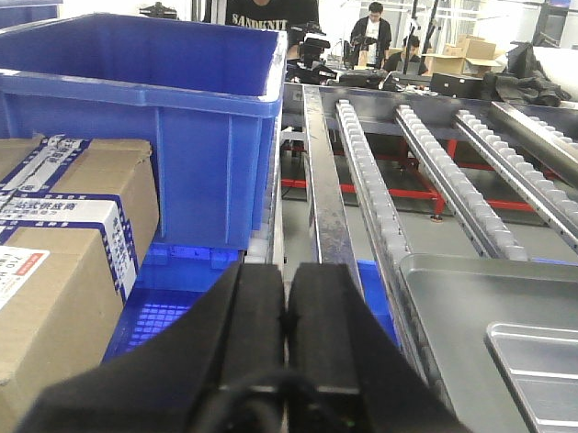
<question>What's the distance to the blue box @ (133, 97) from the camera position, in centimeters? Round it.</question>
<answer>40 centimeters</answer>
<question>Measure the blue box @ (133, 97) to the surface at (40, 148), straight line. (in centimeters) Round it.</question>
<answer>10 centimeters</answer>
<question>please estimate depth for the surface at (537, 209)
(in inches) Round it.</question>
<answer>29 inches</answer>
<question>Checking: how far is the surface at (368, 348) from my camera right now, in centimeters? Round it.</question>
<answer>8 centimeters</answer>
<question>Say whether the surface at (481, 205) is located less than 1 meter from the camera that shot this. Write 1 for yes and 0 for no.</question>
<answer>1</answer>
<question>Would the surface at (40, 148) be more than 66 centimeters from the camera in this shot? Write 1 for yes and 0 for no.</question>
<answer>0</answer>
